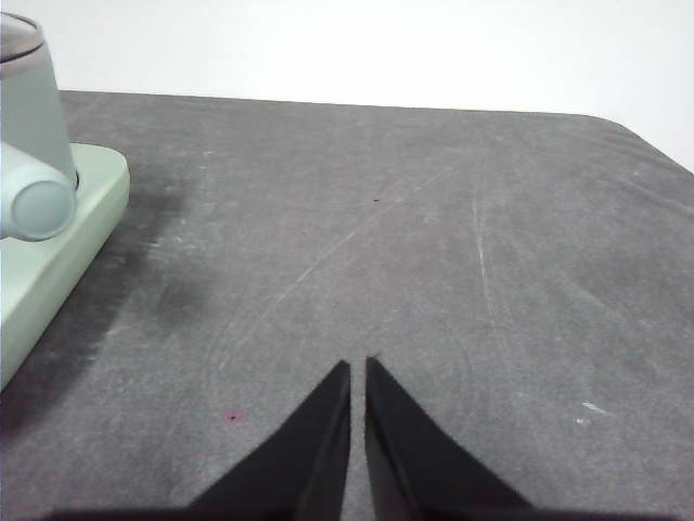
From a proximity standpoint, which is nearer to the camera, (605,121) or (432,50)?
(432,50)

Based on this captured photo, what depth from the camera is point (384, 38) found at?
2.113 feet

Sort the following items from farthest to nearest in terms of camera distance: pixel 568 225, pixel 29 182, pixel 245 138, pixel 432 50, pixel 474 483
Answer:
pixel 432 50, pixel 245 138, pixel 568 225, pixel 29 182, pixel 474 483

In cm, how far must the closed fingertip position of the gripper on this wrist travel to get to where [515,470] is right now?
15.0

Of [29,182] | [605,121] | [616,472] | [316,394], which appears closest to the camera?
[316,394]

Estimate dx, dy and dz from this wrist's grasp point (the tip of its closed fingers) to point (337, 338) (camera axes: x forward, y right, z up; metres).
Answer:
(0.175, -0.012, -0.019)

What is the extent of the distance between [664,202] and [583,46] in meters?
0.275

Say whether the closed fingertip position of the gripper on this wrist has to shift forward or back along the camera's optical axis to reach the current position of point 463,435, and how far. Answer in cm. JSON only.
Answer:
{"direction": "forward", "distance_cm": 12.4}

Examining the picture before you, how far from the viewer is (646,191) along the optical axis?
0.517 metres

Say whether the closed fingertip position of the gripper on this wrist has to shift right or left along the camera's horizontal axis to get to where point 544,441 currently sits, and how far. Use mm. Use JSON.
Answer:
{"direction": "right", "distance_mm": 94}

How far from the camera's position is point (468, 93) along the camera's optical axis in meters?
0.684

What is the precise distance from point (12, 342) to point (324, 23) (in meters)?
0.546

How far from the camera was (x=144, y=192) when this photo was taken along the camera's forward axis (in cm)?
43.2

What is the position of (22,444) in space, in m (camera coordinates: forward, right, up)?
(0.225, -0.153, -0.085)

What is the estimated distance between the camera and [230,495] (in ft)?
0.226

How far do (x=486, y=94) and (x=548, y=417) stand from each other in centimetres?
53.4

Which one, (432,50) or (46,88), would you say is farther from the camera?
(432,50)

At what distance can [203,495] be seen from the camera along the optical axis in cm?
7.0

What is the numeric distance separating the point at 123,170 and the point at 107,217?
1.71 inches

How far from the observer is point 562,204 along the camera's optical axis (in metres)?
0.474

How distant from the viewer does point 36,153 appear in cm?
27.0

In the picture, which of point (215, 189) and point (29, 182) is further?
point (215, 189)

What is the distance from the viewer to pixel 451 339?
1.000 ft

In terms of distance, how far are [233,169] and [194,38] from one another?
0.261 m

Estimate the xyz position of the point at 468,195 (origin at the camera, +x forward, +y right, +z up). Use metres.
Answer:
(0.474, 0.110, 0.061)

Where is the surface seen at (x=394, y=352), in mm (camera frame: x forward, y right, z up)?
(292, 23, -56)

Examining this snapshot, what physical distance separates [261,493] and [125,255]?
0.323m
